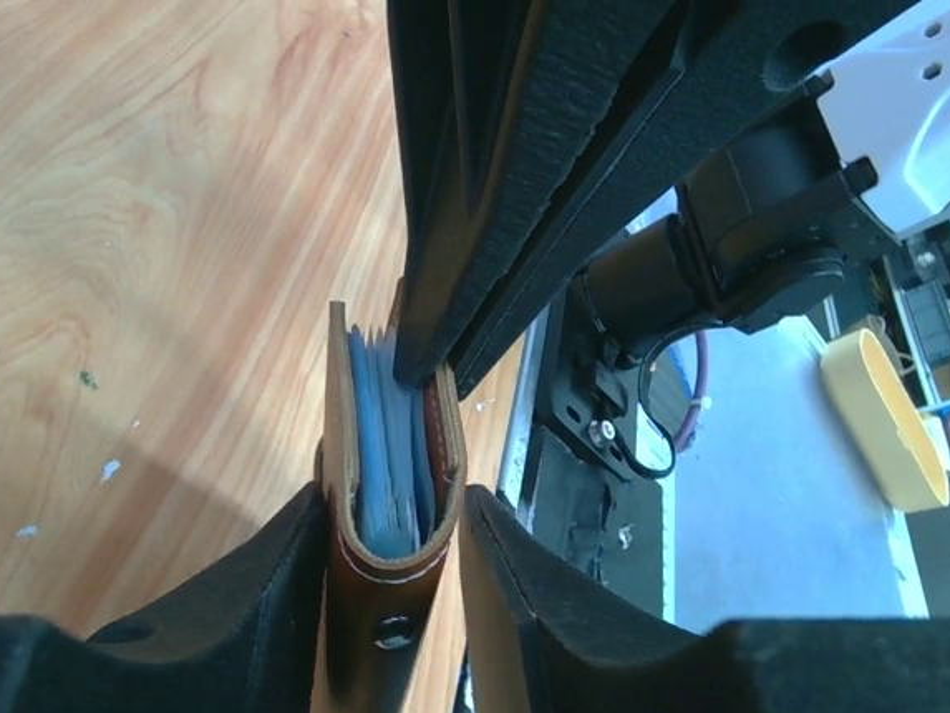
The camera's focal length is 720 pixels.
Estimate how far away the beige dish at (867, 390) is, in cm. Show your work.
Physical size: about 18.9 cm
Edge pixels: (838, 338), (928, 508)
Size in pixels = sqrt((928 - 838)^2 + (508 - 338)^2) = 192 px
Distance = focal length * physical size / size in pixels = 720 * 18.9 / 192 = 70.9 cm
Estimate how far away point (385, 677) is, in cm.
12.2
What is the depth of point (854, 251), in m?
0.304
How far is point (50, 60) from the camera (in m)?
0.222
